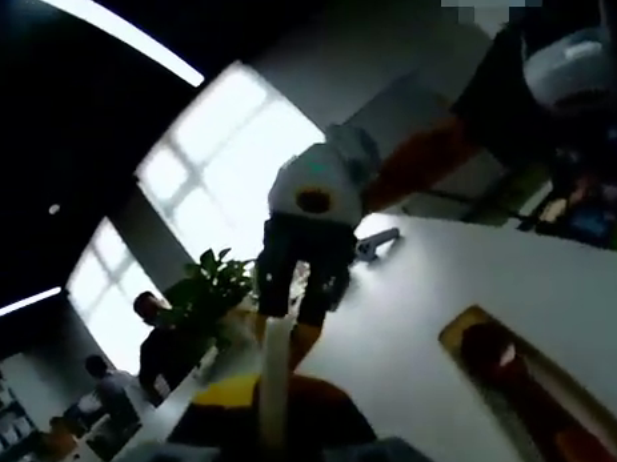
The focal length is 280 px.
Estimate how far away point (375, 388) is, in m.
0.259
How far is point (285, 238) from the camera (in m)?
0.225
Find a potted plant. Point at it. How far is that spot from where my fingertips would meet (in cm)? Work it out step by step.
Where the fingertips would meet: at (267, 359), depth: about 12.4 cm
Potted plant: at (217, 282), depth: about 97.0 cm
Ahead = object depth - fingertip depth = 97.0 - 12.4 = 84.6 cm
Right of the fingertips: about -19.1 cm
Down from the fingertips: about 5.9 cm
Total distance = sqrt(ahead^2 + right^2 + down^2) = sqrt(84.6^2 + (-19.1)^2 + 5.9^2) = 86.9 cm
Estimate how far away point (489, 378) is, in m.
0.139
